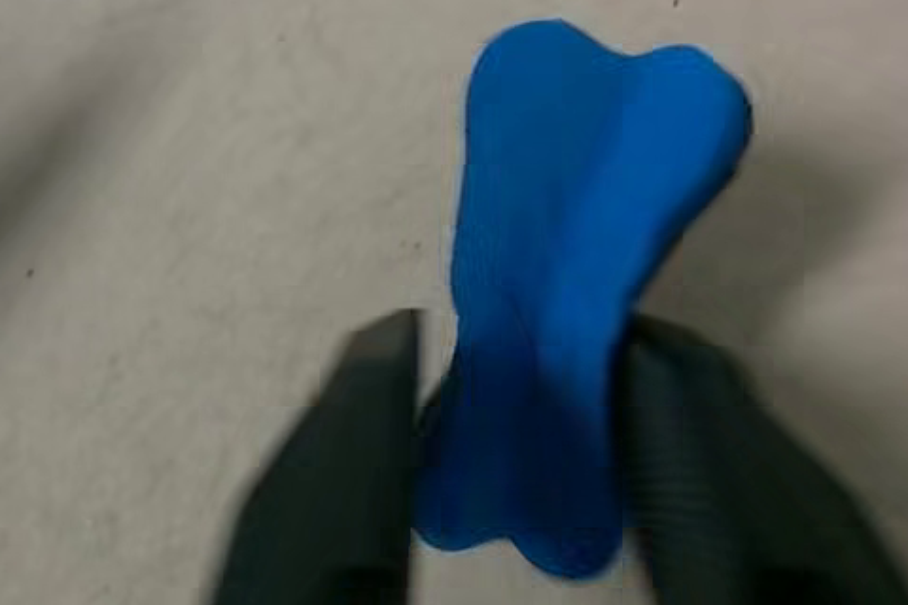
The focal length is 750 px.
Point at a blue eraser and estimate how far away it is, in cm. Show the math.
Position in the image: (598, 146)
Opposite edges: (521, 550), (621, 54)
Size in the image = sqrt((621 - 521)**2 + (550 - 54)**2) = 506 px
Physical size ~ 6.4 cm
Depth = focal length * physical size / size in the image = 750 * 6.4 / 506 = 9.5 cm
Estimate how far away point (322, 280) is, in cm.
13.5
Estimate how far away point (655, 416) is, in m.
0.07
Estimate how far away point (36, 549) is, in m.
0.14
